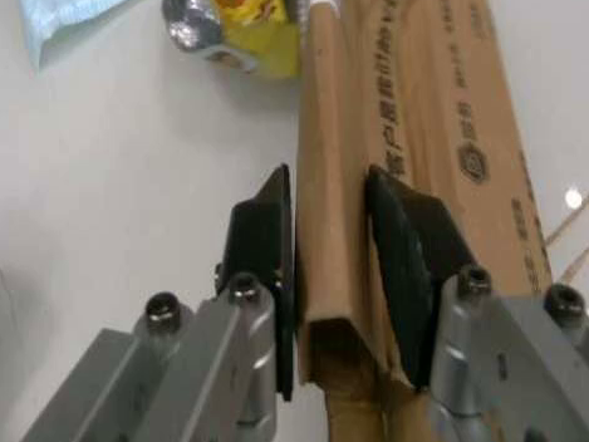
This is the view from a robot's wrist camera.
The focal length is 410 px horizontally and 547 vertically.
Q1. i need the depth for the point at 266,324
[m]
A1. 0.087 m

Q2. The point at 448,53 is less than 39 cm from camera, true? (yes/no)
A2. yes

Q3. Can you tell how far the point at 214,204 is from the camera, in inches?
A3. 7.2 in

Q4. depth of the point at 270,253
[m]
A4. 0.100 m

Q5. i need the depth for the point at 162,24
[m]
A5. 0.225 m

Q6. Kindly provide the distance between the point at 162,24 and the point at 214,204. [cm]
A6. 9.6 cm

